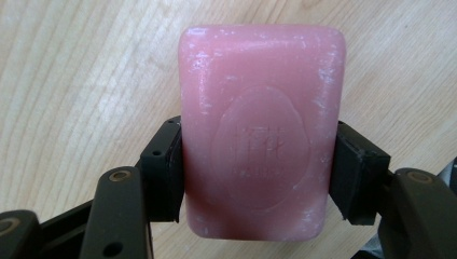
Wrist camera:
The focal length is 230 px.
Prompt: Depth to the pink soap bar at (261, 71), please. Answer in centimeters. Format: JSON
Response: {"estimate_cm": 6.3}

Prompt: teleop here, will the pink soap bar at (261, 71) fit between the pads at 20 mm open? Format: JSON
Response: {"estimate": false}

